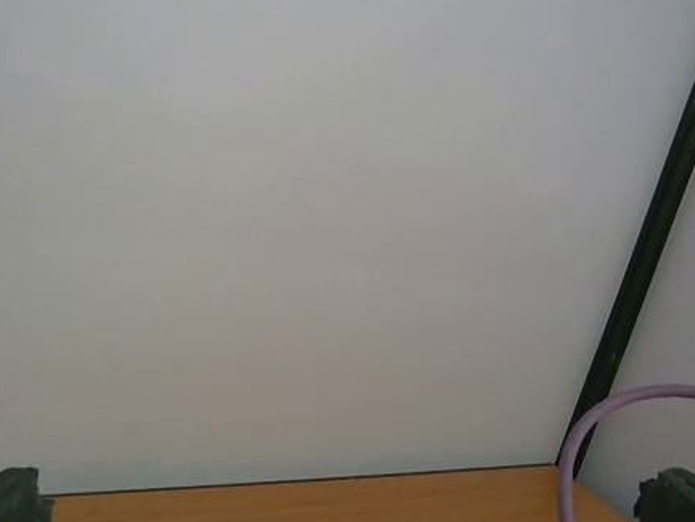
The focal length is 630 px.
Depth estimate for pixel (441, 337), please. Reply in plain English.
Maybe 84.8 centimeters.
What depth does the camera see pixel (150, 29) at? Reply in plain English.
It's 57.2 centimeters away.
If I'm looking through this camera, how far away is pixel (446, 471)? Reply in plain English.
I'd say 91.1 centimeters.
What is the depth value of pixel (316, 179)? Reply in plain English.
Close to 69.5 centimeters.
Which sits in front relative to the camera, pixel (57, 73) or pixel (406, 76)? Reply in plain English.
Should be pixel (57, 73).
